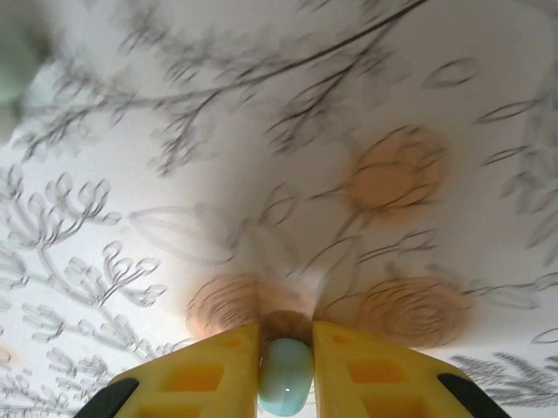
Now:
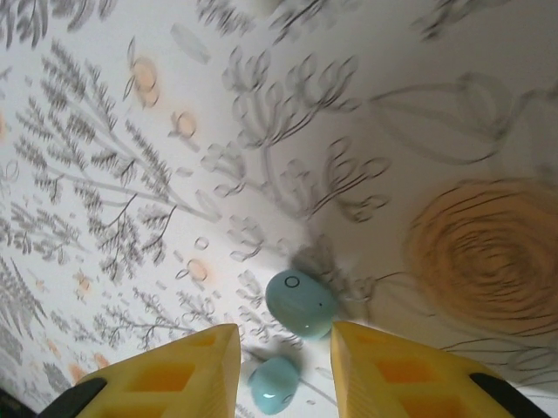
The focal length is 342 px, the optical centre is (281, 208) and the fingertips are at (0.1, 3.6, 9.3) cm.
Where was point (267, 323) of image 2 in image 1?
[88, 388]
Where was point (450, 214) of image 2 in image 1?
[214, 298]
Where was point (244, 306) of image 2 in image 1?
[60, 377]
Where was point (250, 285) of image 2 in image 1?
[61, 359]
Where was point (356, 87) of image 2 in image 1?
[114, 204]
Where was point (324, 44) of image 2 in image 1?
[74, 167]
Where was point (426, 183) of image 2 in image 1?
[191, 277]
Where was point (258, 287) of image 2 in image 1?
[70, 361]
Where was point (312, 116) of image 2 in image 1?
[80, 224]
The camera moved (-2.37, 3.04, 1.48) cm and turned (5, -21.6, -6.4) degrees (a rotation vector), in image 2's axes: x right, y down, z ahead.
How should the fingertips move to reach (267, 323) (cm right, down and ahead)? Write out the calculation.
Match in image 1: (88, 388)
Lens distortion: small
Without the rotation = (88, 388) rotated by (-5, 21.6, 6.4) degrees = (211, 386)
Disparity in y = 386 - 323 = 63 px
Pixels from centre = 386 - 208 = 178 px
Depth = (focal length * move down - pixels from centre * move ahead) / disparity = (342 * 3.04 - 178 * 1.48) / 63 = (1039.68 - 263.44) / 63 = 776.24 / 63 = 12.3 cm
Right of the camera = (x - centre x) * depth / focal length = (267 - 281) * 12.3 / 342 = -0.5 cm
Down from the camera = (y - centre y) * depth / focal length = (323 - 208) * 12.3 / 342 = 4.1 cm
Offset = (right, down, depth) - fingertips = (-0.5, 4.1, 12.3) - (0.1, 3.6, 9.3) = (-0.6, 0.5, 3.0) cm
Between the fingers? no
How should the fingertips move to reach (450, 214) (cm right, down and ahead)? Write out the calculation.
Match in image 1: (214, 298)
Lens distortion: small
Without the rotation = (214, 298) rotated by (-5, 21.6, 6.4) degrees = (333, 329)
Disparity in x = 333 - 450 = -117 px
Pixels from centre = 333 - 281 = 52 px
Depth = (focal length * move right - pixels from centre * move ahead) / disparity = (342 * (-2.37) - 52 * 1.48) / (-117) = (-810.54 - 76.96) / (-117) = -887.5 / (-117) = 7.6 cm
Right of the camera = (x - centre x) * depth / focal length = (450 - 281) * 7.6 / 342 = 3.8 cm
Down from the camera = (y - centre y) * depth / focal length = (214 - 208) * 7.6 / 342 = 0.1 cm
Offset = (right, down, depth) - fingertips = (3.8, 0.1, 7.6) - (0.1, 3.6, 9.3) = (3.7, -3.5, -1.7) cm
Between the fingers? no
